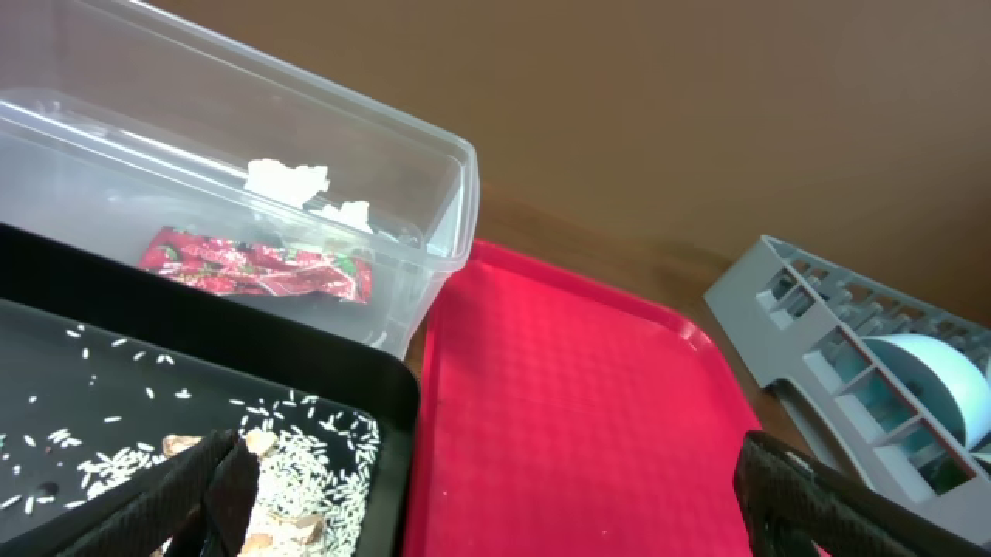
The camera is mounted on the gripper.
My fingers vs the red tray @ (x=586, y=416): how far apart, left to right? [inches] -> 2.6 in right
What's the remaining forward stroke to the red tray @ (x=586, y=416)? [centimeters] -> 21.3 cm
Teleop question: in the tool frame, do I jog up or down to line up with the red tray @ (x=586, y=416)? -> down
